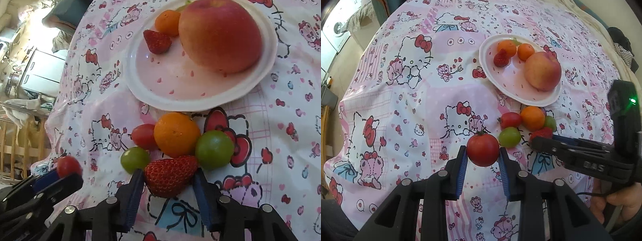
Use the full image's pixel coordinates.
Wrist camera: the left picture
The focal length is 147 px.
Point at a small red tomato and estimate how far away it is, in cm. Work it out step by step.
Pixel: (143, 136)
Endpoints: (141, 124), (145, 149)
Span in the image = √((145 - 141)² + (149 - 124)²) = 25 px
Actual span ≈ 2.8 cm
Depth = focal length × actual span / span in the image = 147 × 2.8 / 25 = 16.5 cm
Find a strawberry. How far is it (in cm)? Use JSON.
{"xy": [170, 178], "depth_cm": 10.9}
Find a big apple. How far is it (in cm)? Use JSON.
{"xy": [219, 34], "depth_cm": 8.8}
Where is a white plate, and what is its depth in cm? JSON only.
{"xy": [135, 89], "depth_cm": 16.7}
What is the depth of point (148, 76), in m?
0.18
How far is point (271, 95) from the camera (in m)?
0.10
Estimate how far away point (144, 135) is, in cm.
15.1
